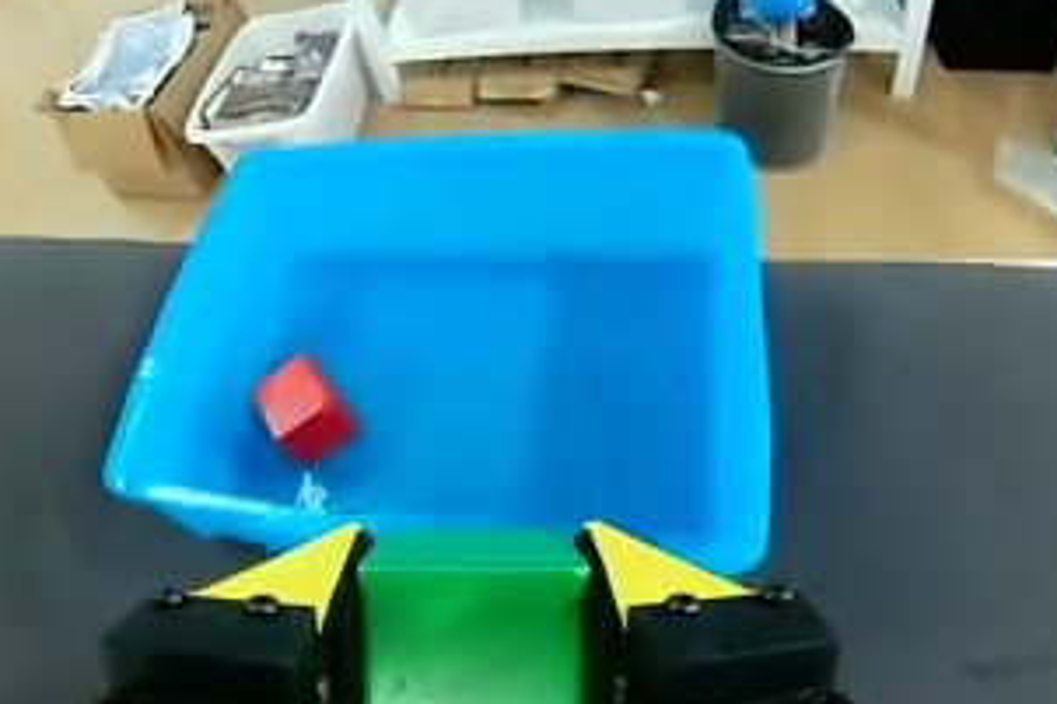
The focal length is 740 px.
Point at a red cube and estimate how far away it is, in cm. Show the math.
Location: (306, 408)
Opposite edges: (274, 373), (335, 455)
Apparent size = sqrt((335 - 274)^2 + (455 - 373)^2) = 102 px
Physical size ≈ 4.2 cm
Depth = focal length * physical size / apparent size = 740 * 4.2 / 102 = 30.5 cm
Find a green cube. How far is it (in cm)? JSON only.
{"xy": [470, 660], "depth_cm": 9.1}
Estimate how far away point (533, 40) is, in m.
1.425
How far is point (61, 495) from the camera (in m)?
0.310
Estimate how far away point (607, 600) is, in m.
0.090
